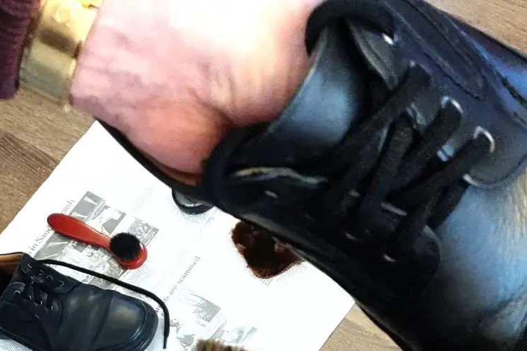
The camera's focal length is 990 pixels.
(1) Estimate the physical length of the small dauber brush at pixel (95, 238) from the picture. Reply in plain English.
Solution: Taking its longest dimension, the small dauber brush at pixel (95, 238) measures about 0.15 m.
